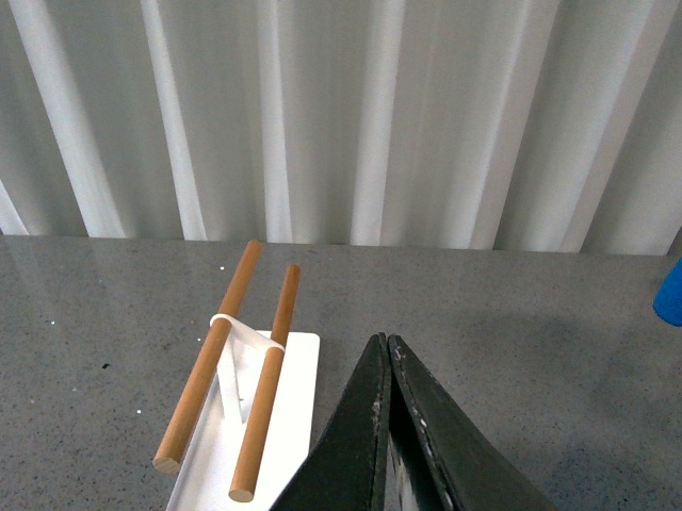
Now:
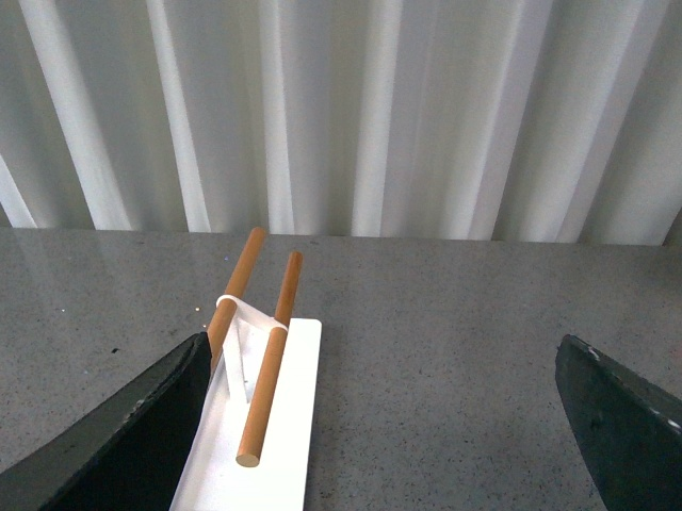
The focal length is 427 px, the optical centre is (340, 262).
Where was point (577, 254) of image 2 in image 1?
[580, 265]
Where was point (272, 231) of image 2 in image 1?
[269, 239]
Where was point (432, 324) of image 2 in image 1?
[433, 338]
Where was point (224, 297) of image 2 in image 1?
[218, 316]
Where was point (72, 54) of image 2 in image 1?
[65, 58]
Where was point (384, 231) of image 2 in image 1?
[384, 240]
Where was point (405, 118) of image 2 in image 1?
[406, 126]
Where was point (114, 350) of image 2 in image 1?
[105, 366]
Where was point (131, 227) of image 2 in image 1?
[125, 234]
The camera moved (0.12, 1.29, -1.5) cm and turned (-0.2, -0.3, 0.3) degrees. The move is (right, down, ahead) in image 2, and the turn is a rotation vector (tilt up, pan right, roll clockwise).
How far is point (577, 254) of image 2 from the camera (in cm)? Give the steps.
Same point in image 1: (580, 265)
Lens distortion: small
Without the rotation = (580, 265) rotated by (0.2, 0.3, -0.3) degrees = (583, 262)
Disparity in y = 262 - 254 = 8 px, too small to triangulate
Depth ~ 70.0 cm
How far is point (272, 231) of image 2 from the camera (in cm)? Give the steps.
Same point in image 1: (269, 239)
Lens distortion: small
Without the rotation = (269, 239) rotated by (0.2, 0.3, -0.3) degrees = (271, 238)
Disparity in y = 238 - 231 = 7 px, too small to triangulate
Depth ~ 72.7 cm
